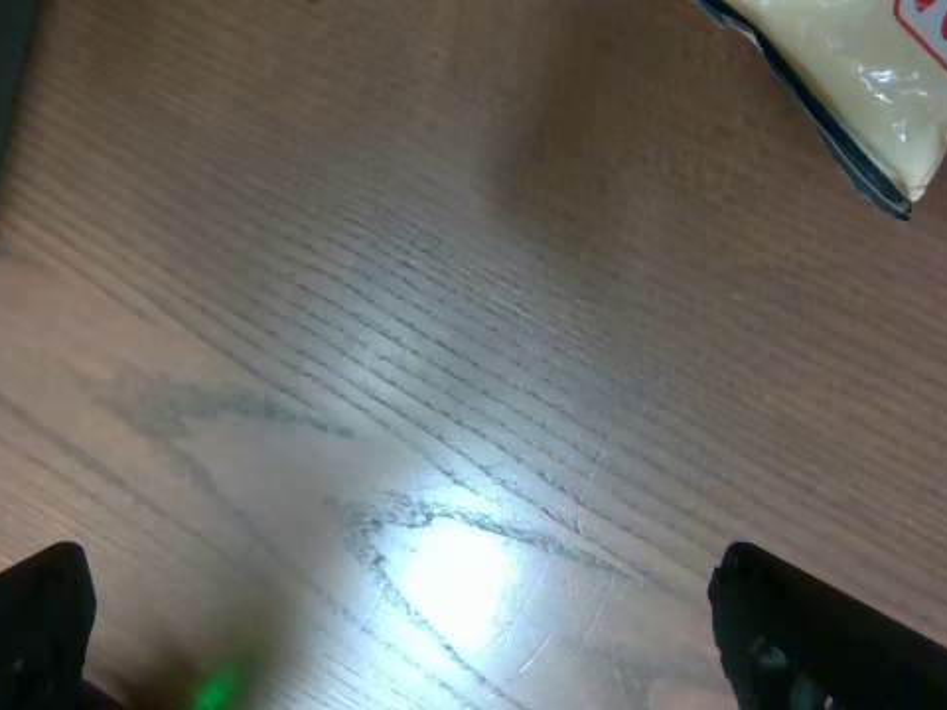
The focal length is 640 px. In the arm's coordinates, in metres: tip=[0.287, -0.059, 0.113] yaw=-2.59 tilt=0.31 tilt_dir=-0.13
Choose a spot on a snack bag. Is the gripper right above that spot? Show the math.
Snack bag: pixel (896, 68)
Where the gripper would land: (481, 365)
Error right in the picture: about 0.086 m
Error up in the picture: about 0.082 m
Picture right, in the arm's axes = (cos(yaw), sin(yaw)) = (cos(-2.59), sin(-2.59)) = (-0.852, -0.524)
Picture up, in the arm's axes = (-sin(yaw), cos(yaw)) = (0.524, -0.852)
Move = error right * picture right + error up * picture up = 0.086 * (-0.852, -0.524) + 0.082 * (0.524, -0.852) = (-0.030, -0.115) m
Goal = tip + move = (0.287, -0.059) + (-0.030, -0.115) = (0.257, -0.174) m
Length of the move = sqrt((-0.030)^2 + (-0.115)^2) = 0.119 m
Lined up (within 0.02 m)? 0.119 >= 0.02, so no
